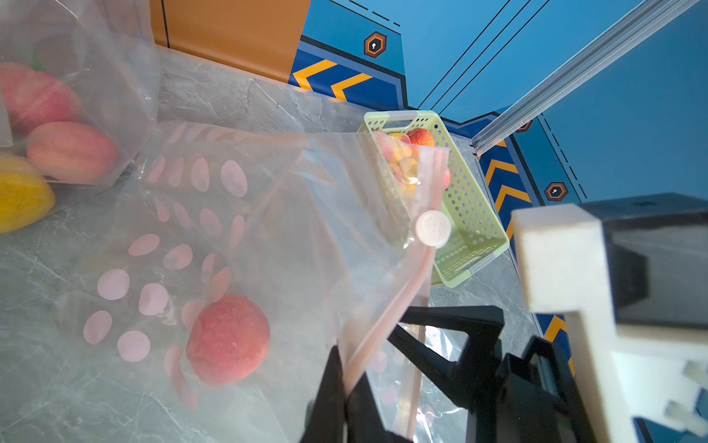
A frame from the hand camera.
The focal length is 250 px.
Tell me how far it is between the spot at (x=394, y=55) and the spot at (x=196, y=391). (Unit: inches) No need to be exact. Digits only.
23
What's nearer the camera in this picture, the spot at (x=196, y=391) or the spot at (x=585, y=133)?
spot at (x=196, y=391)
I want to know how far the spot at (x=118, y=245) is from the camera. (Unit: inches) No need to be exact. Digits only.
11
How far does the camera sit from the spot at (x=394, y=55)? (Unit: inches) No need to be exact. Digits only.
19
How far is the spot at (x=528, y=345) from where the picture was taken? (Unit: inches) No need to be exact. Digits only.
6
